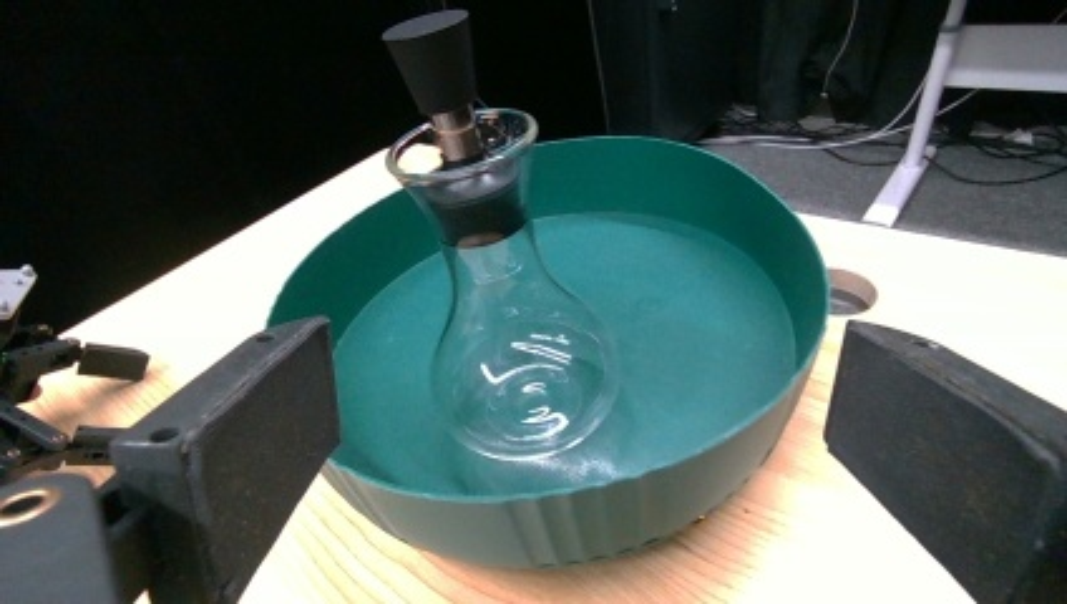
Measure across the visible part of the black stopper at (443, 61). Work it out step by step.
True size ~ 2.2 cm
Edges: (400, 70), (471, 56)
Apparent size = sqrt((471 - 400)**2 + (70 - 56)**2) = 72 px
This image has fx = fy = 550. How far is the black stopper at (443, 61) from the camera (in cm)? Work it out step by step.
Depth = focal length * true size / apparent size = 550 * 2.2 / 72 = 16.8 cm
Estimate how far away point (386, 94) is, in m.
1.28
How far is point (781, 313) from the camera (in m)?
0.29
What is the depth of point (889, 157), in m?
1.65
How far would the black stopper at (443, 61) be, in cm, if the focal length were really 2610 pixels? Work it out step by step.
Depth = focal length * true size / apparent size = 2610 * 2.2 / 72 = 79.8 cm
